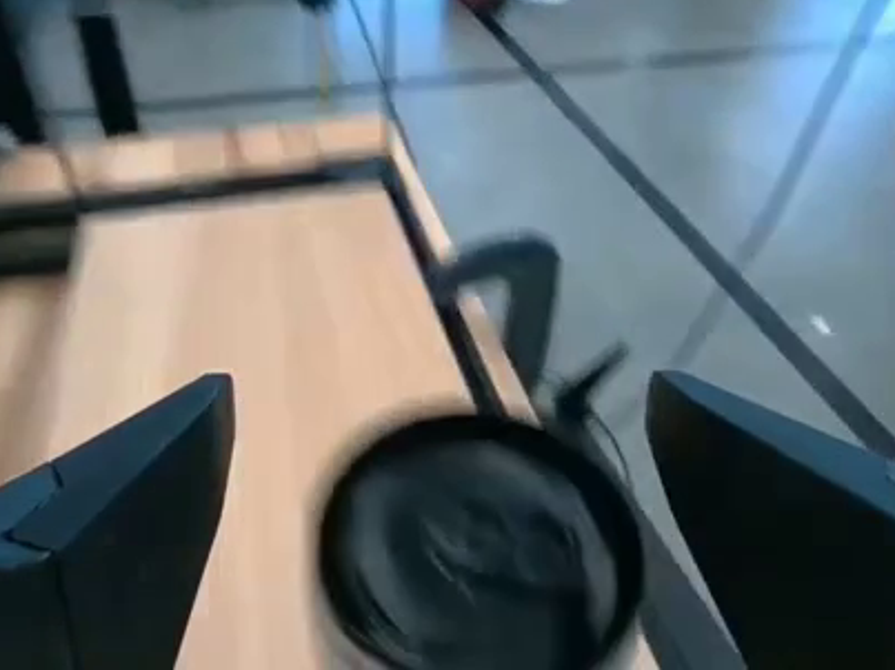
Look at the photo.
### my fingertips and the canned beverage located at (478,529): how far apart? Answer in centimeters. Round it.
3 centimeters.

